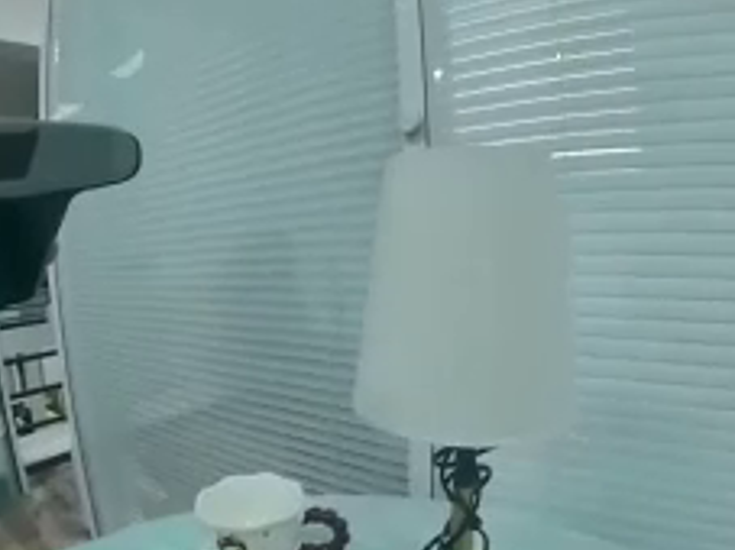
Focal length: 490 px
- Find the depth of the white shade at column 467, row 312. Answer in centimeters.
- ~26.6 centimeters
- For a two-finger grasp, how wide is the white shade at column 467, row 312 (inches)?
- ~4.6 inches
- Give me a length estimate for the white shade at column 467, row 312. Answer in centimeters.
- ~16.7 centimeters
